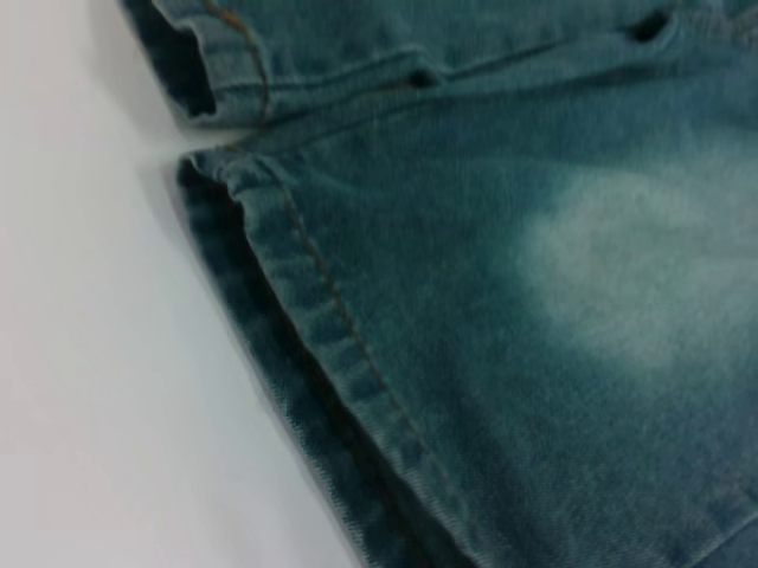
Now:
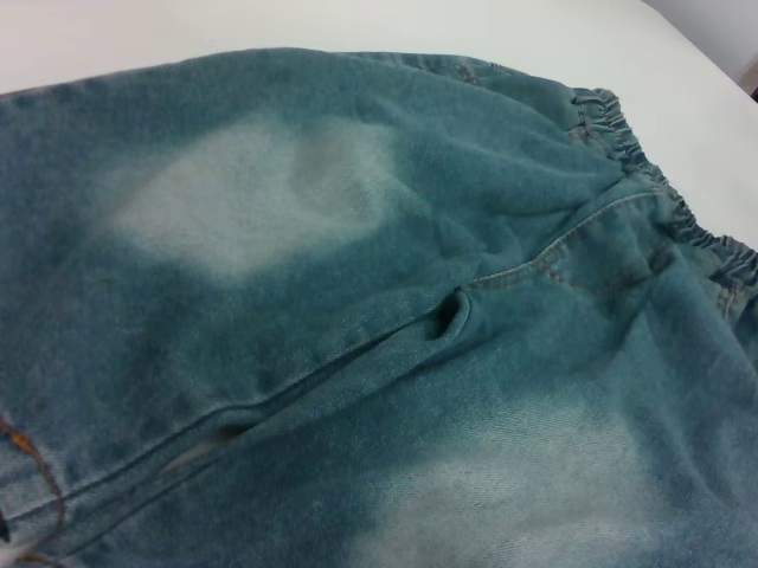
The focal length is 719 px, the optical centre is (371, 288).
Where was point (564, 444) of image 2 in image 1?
[746, 196]
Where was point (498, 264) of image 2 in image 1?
[705, 1]
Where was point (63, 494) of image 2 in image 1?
[268, 81]
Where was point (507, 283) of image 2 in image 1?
[708, 27]
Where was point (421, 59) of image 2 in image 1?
out of view
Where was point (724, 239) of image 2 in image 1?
out of view
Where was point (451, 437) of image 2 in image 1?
[634, 158]
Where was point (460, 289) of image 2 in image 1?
[668, 7]
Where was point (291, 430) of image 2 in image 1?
[485, 94]
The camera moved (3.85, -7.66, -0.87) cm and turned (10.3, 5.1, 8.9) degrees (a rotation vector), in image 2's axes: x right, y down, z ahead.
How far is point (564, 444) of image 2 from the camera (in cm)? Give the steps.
Match in image 1: (746, 196)
Lens distortion: small
With the camera's turn undone = (746, 196) rotated by (-10.3, -5.1, -8.9) degrees = (656, 277)
Disparity in y = 277 − 444 = -167 px
Pixels from centre = 277 − 288 = -11 px
Depth = (focal length × move down − pixels from centre × move ahead) ÷ disparity = (719 × (-7.66) − (-11) × (-0.87)) ÷ (-167) = (-5507.54 − 9.57) ÷ (-167) = -5517.11 ÷ (-167) = 33.0 cm
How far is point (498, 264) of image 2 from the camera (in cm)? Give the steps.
Match in image 1: (705, 1)
Lens distortion: small
With the camera's turn undone = (705, 1) rotated by (-10.3, -5.1, -8.9) degrees = (580, 110)
Disparity in y = 110 − 264 = -154 px
Pixels from centre = 110 − 288 = -178 px
Depth = (focal length × move down − pixels from centre × move ahead) ÷ disparity = (719 × (-7.66) − (-178) × (-0.87)) ÷ (-154) = (-5507.54 − 154.86) ÷ (-154) = -5662.4 ÷ (-154) = 36.8 cm
